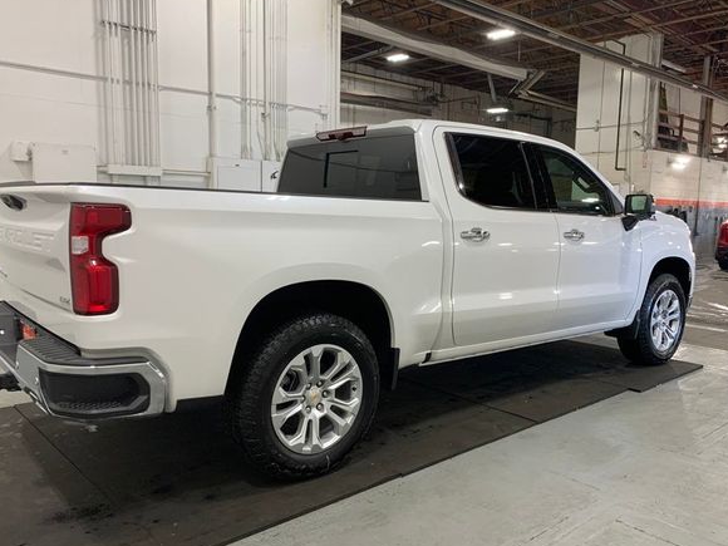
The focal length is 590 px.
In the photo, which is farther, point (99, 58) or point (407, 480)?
point (99, 58)

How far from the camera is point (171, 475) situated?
2839 millimetres

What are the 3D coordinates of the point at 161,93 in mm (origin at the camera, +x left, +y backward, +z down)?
(2237, -6578, -1982)

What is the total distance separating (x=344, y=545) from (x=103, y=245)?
4.69 ft

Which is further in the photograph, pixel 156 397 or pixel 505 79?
pixel 505 79

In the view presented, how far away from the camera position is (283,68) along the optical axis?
24.2 feet

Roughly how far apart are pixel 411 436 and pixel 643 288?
2.33m

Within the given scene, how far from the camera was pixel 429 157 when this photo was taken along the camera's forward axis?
126 inches

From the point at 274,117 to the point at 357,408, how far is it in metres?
5.38

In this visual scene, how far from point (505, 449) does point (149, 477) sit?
1802 mm

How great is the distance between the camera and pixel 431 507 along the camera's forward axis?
8.42 feet

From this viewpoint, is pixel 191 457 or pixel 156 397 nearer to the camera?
pixel 156 397

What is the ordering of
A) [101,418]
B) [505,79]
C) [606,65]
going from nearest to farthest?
[101,418] < [606,65] < [505,79]

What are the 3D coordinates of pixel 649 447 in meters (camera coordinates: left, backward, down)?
(-1.57, -3.24, 0.96)

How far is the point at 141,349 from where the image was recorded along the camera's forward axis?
86.2 inches

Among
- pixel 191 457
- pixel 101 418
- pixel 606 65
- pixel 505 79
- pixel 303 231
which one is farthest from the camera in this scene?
pixel 505 79

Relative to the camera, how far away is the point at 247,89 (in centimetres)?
720

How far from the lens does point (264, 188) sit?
7.35 meters

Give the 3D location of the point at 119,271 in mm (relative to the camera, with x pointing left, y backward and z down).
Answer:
(865, -2115, -5)

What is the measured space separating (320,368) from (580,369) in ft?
9.17

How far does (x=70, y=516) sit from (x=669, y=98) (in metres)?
17.8

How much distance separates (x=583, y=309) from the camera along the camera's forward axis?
3.98m

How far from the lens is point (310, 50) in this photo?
7.78 meters
